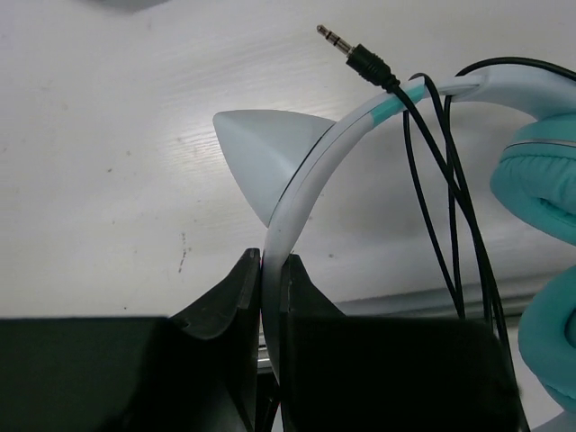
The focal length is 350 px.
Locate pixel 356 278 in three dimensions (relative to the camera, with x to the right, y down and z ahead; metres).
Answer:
(0.062, 0.053, 0.319)

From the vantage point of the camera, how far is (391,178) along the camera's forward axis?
0.971ft

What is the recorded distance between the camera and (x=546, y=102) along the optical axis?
14.1 centimetres

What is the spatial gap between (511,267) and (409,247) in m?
0.087

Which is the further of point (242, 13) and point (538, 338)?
point (242, 13)

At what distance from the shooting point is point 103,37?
305 millimetres

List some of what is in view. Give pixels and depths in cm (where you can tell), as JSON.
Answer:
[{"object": "thin black cable", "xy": [444, 167]}, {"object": "teal ear cup", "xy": [540, 180], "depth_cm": 14.5}, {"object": "white headband", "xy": [306, 180], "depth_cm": 12.8}]

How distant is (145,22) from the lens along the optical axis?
0.297 metres

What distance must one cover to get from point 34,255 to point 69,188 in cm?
8.5

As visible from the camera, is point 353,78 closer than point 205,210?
Yes

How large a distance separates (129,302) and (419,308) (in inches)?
11.12

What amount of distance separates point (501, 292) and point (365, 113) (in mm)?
256

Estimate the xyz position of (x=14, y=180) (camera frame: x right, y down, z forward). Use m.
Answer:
(-0.270, -0.038, 0.345)

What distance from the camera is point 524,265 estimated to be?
0.297 meters

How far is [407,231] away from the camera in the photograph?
0.996 feet

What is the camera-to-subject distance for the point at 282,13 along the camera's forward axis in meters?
0.281

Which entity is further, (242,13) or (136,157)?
(136,157)

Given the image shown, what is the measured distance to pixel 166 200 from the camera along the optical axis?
0.328 m
